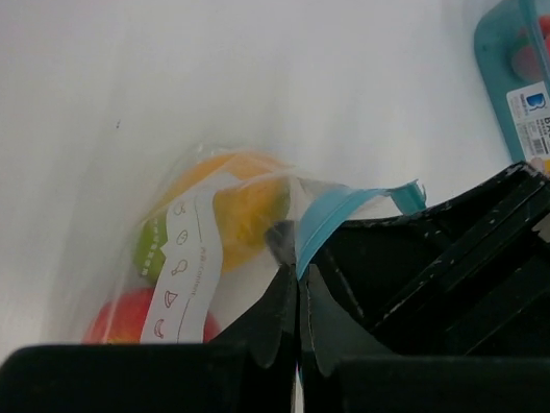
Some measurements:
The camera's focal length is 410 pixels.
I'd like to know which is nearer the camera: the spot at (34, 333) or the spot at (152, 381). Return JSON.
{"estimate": "spot at (152, 381)"}
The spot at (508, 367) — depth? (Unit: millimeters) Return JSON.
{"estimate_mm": 31}
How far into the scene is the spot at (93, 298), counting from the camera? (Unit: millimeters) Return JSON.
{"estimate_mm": 253}
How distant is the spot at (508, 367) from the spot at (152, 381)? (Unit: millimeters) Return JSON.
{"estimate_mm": 29}
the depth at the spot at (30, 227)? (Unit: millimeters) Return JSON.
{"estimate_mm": 243}
